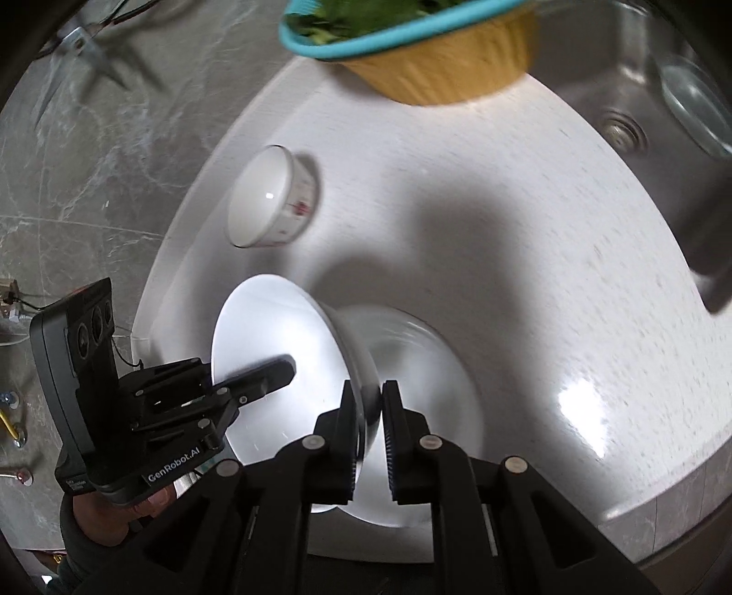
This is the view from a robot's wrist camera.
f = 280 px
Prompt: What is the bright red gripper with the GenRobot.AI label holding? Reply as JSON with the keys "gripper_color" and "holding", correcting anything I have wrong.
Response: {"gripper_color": "black, not red", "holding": "a white bowl or dish"}

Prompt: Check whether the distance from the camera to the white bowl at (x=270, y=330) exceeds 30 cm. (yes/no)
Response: No

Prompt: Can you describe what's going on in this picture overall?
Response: Black grippers are handling a white bowl or dish above a pale speckled countertop, with another white dish beneath it. A small cup-like bowl with a reddish pattern sits nearby, and a yellow container with a teal rim holds leafy greens. A metal sink is off to one side, and a hand can be seen behind one of the grippers.

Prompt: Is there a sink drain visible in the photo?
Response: Yes, there is a round drain in the metal sink.

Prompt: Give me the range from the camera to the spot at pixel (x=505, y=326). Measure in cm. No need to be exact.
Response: 18 cm

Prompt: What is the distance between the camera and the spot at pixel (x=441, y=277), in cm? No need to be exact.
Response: 21 cm

